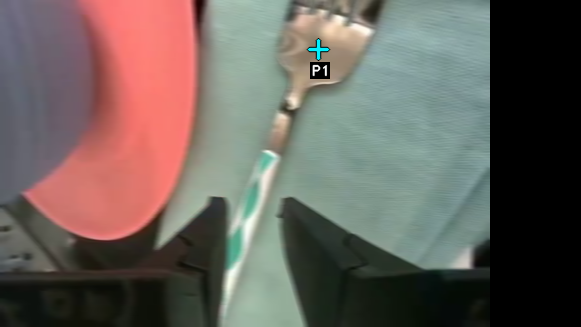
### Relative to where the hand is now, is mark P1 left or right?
right

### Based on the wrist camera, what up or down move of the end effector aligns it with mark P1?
6 centimetres up

